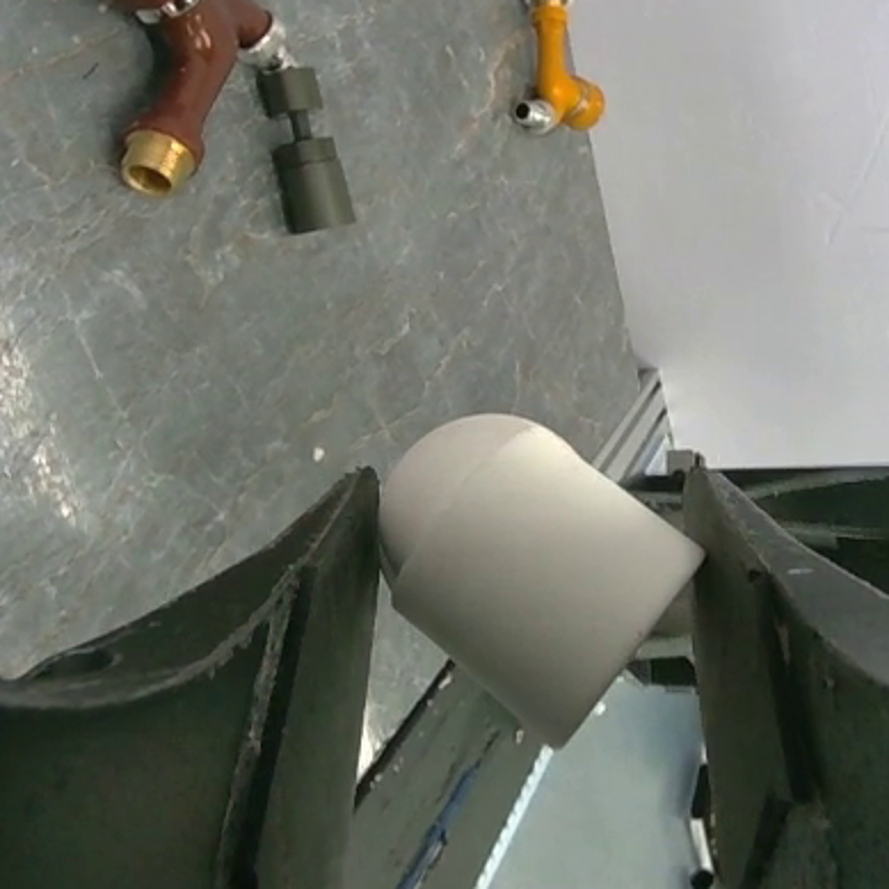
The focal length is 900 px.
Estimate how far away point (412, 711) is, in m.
0.468
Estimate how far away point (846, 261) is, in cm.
79.5
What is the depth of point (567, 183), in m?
0.733
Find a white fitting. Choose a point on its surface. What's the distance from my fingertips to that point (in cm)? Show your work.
Where the fingertips would meet: pixel (537, 479), depth ≈ 14.9 cm
White fitting: pixel (526, 563), depth ≈ 11.5 cm
Ahead = object depth - fingertip depth = 11.5 - 14.9 = -3.4 cm
Right of the fingertips ≈ -0.1 cm
Down from the fingertips ≈ 0.7 cm
Distance = sqrt(ahead^2 + right^2 + down^2) = sqrt((-3.4)^2 + (-0.1)^2 + 0.7^2) = 3.5 cm
